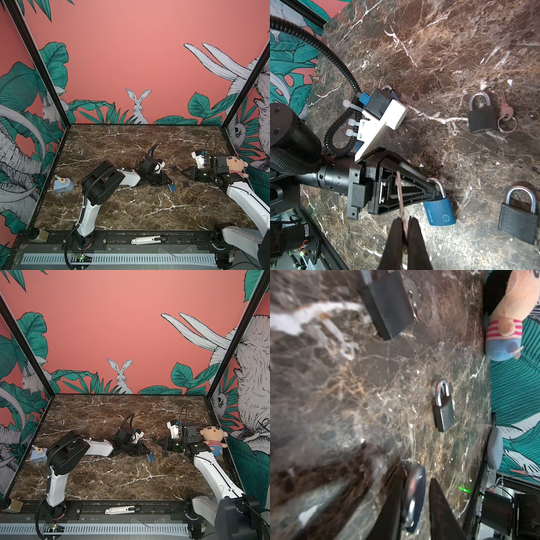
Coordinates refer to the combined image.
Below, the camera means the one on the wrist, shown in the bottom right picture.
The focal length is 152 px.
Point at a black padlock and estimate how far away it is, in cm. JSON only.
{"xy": [443, 409], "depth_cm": 15.9}
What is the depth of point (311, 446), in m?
0.069
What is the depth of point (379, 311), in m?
0.084
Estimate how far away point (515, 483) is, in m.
0.618
